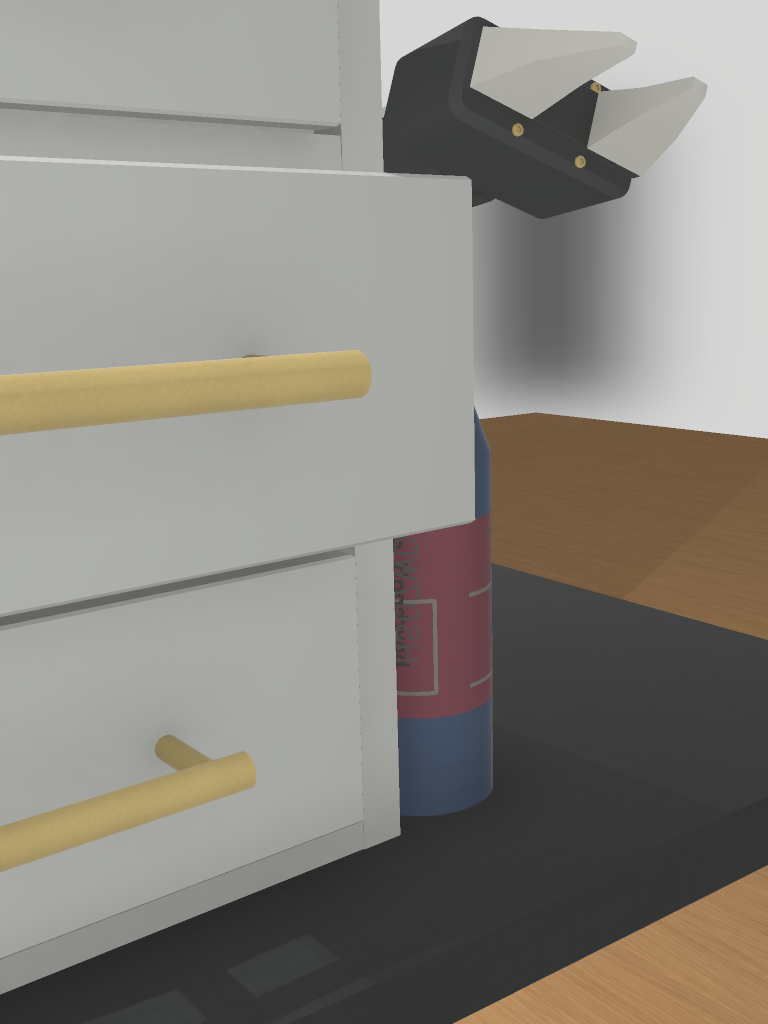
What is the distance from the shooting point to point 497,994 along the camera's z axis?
37.1cm

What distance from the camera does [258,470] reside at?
28.1cm

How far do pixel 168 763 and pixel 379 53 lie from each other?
235 mm

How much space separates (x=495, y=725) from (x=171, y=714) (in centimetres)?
22.0

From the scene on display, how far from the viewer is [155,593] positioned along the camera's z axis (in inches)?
13.29

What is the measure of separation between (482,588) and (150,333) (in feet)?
0.694

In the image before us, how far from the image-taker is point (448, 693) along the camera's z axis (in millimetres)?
432

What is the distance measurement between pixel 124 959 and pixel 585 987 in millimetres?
1096

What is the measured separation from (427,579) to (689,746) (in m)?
0.161

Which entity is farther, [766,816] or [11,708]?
[766,816]

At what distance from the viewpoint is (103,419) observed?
0.218m

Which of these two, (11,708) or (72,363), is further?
(11,708)

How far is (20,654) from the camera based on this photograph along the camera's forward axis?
31.2cm

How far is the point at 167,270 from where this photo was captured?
0.259 m

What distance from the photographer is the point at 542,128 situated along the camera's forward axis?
18.29 inches

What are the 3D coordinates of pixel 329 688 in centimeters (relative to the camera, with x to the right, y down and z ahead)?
(-1.8, 5.9, 38.1)

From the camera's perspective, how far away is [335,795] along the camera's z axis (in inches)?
15.31

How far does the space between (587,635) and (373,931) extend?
32.2cm

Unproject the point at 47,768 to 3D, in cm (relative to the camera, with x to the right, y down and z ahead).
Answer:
(-9.5, 7.3, 32.2)

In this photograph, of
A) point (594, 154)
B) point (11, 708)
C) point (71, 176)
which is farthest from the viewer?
point (594, 154)

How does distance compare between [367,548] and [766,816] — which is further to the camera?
[766,816]

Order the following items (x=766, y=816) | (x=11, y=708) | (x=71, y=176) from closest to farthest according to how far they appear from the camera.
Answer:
(x=71, y=176)
(x=11, y=708)
(x=766, y=816)

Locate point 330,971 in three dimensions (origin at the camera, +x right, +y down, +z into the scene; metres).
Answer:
(-0.016, 0.138, 0.343)
